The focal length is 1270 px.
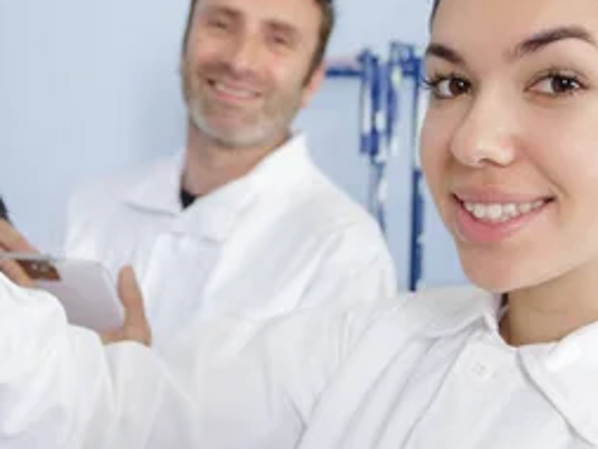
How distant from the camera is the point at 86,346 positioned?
3.22 feet

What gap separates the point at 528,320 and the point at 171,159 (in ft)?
3.27

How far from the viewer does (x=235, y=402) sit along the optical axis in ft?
3.33

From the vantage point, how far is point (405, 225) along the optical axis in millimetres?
2175

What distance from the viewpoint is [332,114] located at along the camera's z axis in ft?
6.94

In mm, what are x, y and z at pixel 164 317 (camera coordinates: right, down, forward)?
(-181, 125, 1695)

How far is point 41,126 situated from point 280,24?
1.34ft

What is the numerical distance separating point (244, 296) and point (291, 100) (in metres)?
0.34

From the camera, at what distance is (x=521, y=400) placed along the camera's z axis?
2.82 feet

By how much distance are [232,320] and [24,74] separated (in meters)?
0.95

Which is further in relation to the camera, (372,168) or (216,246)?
(372,168)

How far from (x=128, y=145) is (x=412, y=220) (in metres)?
0.48

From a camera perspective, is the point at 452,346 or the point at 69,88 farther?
the point at 69,88

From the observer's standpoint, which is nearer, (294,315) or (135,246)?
(294,315)

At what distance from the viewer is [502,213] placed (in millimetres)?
842

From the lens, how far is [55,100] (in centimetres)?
194

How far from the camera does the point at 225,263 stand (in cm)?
167

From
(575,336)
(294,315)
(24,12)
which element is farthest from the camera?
(24,12)

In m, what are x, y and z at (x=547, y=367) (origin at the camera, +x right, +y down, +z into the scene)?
(0.16, 0.10, 0.85)

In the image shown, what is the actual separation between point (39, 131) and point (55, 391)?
106 centimetres

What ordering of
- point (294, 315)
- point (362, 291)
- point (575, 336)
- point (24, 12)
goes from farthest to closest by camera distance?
1. point (24, 12)
2. point (362, 291)
3. point (294, 315)
4. point (575, 336)

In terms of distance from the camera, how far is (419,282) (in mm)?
2138

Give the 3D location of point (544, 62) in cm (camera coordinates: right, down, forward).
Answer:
(16, -10, 82)
